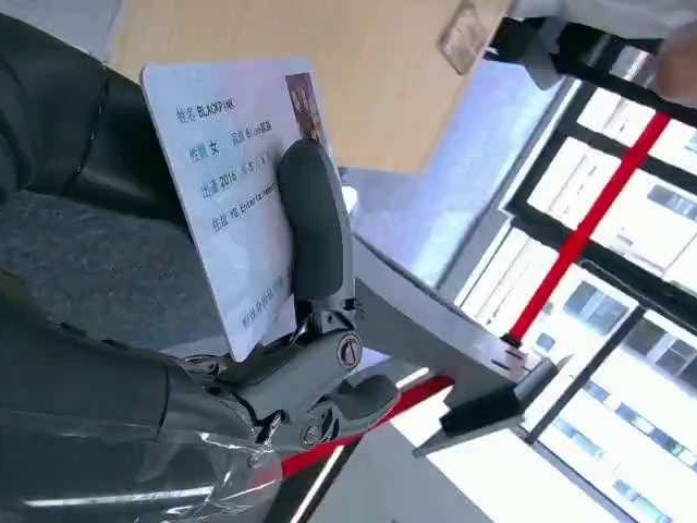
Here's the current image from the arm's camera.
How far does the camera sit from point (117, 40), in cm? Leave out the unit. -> 28
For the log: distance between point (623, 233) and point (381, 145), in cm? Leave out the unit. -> 304
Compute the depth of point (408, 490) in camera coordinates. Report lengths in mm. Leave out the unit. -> 2984
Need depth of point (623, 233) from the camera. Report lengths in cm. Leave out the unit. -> 309
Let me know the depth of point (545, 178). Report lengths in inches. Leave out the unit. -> 131
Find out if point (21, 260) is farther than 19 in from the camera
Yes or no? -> yes
